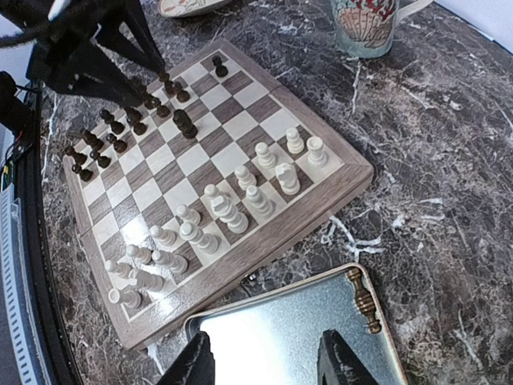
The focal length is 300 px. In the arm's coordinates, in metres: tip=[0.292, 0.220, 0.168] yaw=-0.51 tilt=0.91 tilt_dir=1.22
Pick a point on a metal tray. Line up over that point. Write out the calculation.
Metal tray: pixel (264, 336)
Going straight down, the gripper lands at: (304, 334)
Error right in the picture ≈ -0.034 m
Error up in the picture ≈ -0.002 m
Picture right, in the arm's axes = (cos(yaw), sin(yaw)) = (cos(-0.51), sin(-0.51)) = (0.873, -0.488)
Picture up, in the arm's axes = (-sin(yaw), cos(yaw)) = (0.488, 0.873)
Move = error right × picture right + error up × picture up = -0.034 × (0.873, -0.488) + (-0.002) × (0.488, 0.873) = (-0.031, 0.015) m
New position = tip + move = (0.292, 0.220) + (-0.031, 0.015) = (0.261, 0.235) m
Distance to move = √((-0.031)² + 0.015²) = 0.034 m
Lined up before the move (within 0.02 m)? 0.034 ≥ 0.02, so no
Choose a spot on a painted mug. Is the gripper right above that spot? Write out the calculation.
Painted mug: pixel (367, 12)
Going straight down, the gripper lands at: (304, 334)
Error right in the picture ≈ 0.098 m
Error up in the picture ≈ 0.306 m
Picture right, in the arm's axes = (cos(yaw), sin(yaw)) = (cos(-0.51), sin(-0.51)) = (0.873, -0.488)
Picture up, in the arm's axes = (-sin(yaw), cos(yaw)) = (0.488, 0.873)
Move = error right × picture right + error up × picture up = 0.098 × (0.873, -0.488) + 0.306 × (0.488, 0.873) = (0.235, 0.219) m
New position = tip + move = (0.292, 0.220) + (0.235, 0.219) = (0.527, 0.439) m
Distance to move = √(0.235² + 0.219²) = 0.321 m
Lined up (within 0.02 m)? 0.321 ≥ 0.02, so no
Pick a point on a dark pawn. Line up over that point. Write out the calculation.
Dark pawn: pixel (120, 146)
Going straight down, the gripper lands at: (304, 334)
Error right in the picture ≈ -0.205 m
Error up in the picture ≈ 0.199 m
Picture right, in the arm's axes = (cos(yaw), sin(yaw)) = (cos(-0.51), sin(-0.51)) = (0.873, -0.488)
Picture up, in the arm's axes = (-sin(yaw), cos(yaw)) = (0.488, 0.873)
Move = error right × picture right + error up × picture up = -0.205 × (0.873, -0.488) + 0.199 × (0.488, 0.873) = (-0.082, 0.274) m
New position = tip + move = (0.292, 0.220) + (-0.082, 0.274) = (0.210, 0.494) m
Distance to move = √((-0.082)² + 0.274²) = 0.286 m
Lined up before the move (within 0.02 m)? 0.286 ≥ 0.02, so no
